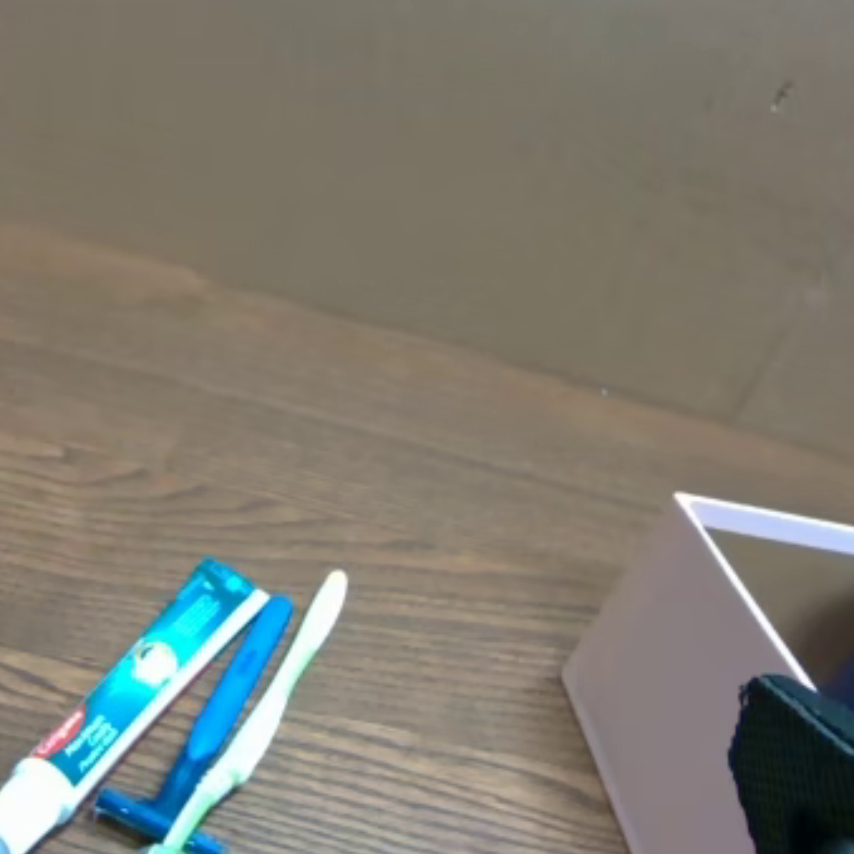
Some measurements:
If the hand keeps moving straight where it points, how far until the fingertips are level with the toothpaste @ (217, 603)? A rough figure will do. Roughly 18 cm.
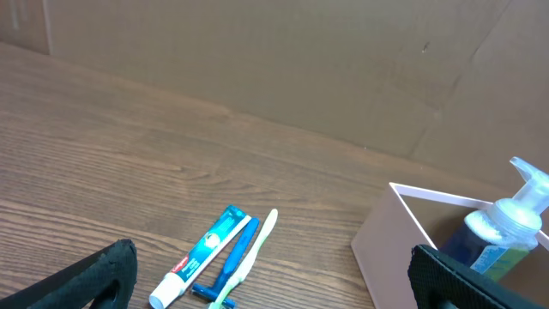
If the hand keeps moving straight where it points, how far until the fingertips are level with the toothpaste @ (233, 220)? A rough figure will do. Roughly 18 cm.
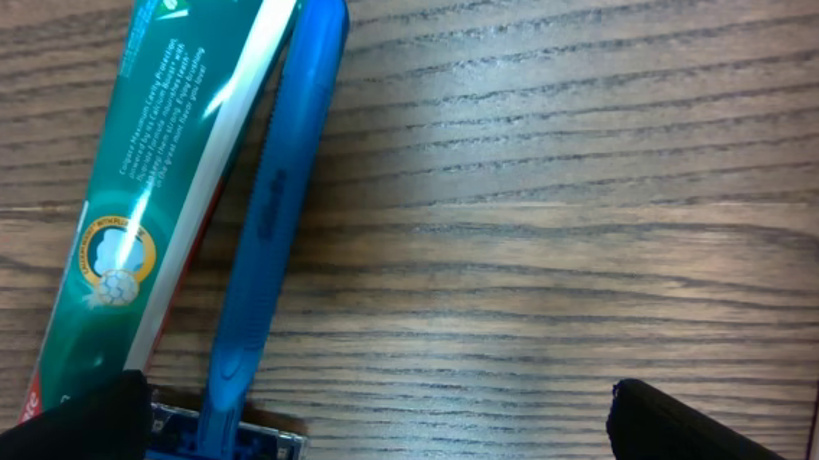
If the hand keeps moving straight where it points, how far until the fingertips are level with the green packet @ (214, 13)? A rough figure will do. Roughly 3 cm.
